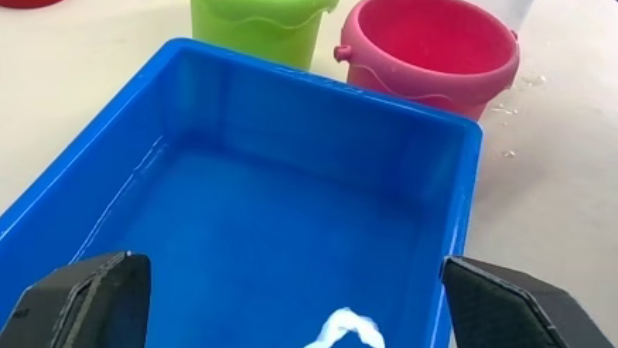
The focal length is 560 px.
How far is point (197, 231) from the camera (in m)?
0.30
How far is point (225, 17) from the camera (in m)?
0.35
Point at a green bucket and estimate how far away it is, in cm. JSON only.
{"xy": [269, 20], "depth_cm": 34.7}
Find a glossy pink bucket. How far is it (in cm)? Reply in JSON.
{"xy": [429, 48], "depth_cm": 40.6}
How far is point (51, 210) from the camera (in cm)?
24.2
